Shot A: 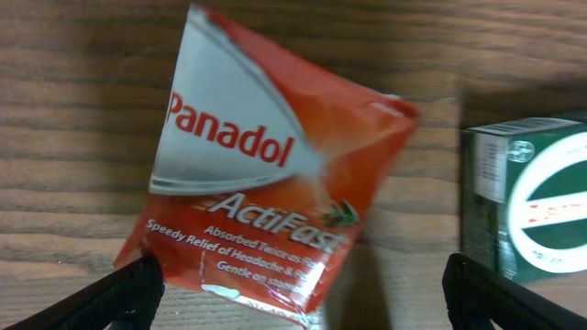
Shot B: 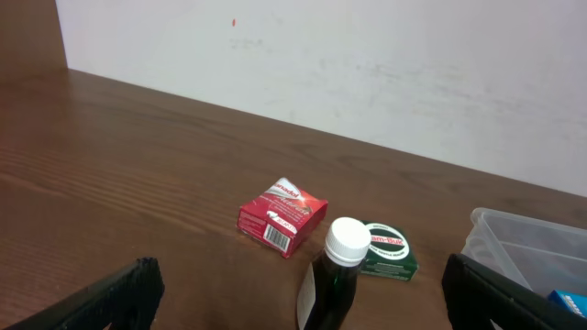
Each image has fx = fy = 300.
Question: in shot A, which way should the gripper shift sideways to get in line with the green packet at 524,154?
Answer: right

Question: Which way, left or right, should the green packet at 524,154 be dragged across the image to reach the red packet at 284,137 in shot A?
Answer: left

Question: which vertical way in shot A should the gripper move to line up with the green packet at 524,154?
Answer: up

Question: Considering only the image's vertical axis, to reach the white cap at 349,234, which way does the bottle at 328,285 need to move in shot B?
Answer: up

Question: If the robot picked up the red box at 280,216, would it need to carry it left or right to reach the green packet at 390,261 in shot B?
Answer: right

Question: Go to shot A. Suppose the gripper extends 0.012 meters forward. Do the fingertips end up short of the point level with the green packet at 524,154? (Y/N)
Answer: Y

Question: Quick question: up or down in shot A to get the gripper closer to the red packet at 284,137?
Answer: up

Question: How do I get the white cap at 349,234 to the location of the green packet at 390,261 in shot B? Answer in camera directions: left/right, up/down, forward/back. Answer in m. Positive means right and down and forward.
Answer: [+0.063, +0.054, +0.110]

